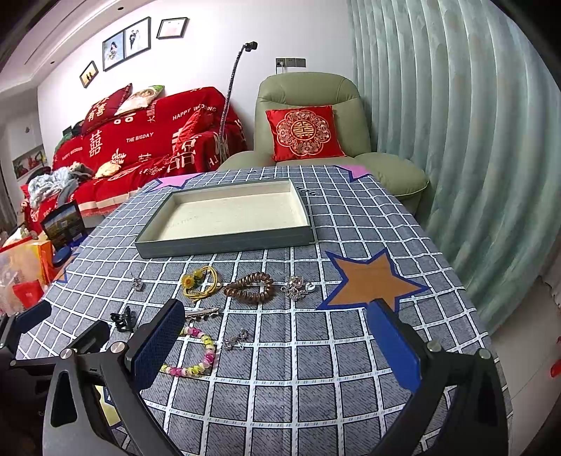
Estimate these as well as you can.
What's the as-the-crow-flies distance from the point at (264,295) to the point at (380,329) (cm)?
about 18 cm
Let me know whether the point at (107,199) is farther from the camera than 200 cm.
no
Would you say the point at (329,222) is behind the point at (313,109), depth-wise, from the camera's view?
no
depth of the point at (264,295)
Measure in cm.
about 25 cm
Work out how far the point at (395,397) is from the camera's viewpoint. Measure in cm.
about 14 cm
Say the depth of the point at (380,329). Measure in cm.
about 9 cm
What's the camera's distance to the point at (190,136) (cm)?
about 112 cm
